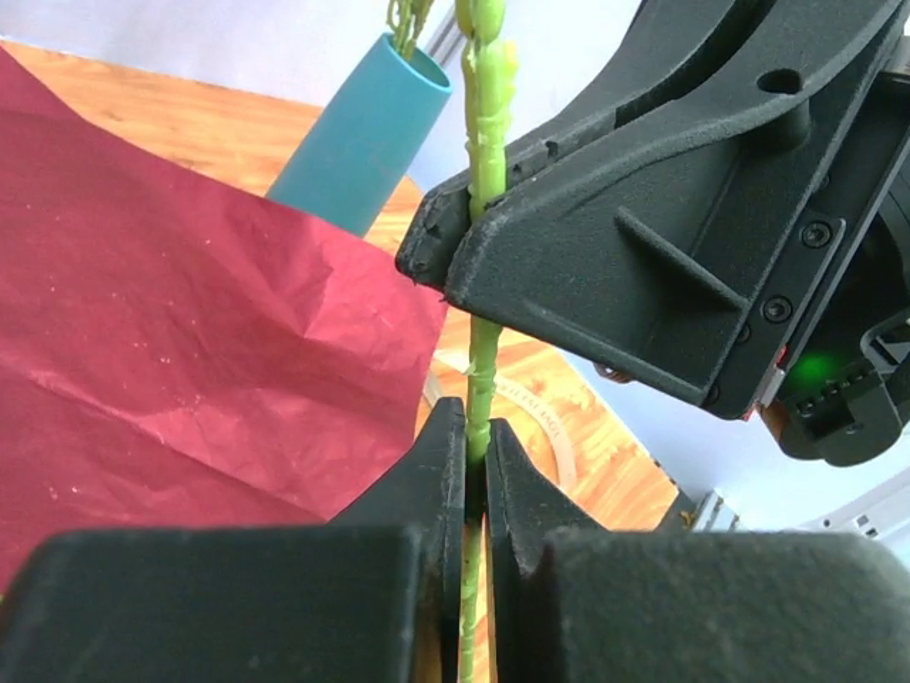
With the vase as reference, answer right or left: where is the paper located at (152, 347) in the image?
Left
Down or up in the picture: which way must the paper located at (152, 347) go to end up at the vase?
Up
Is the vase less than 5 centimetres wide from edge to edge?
No
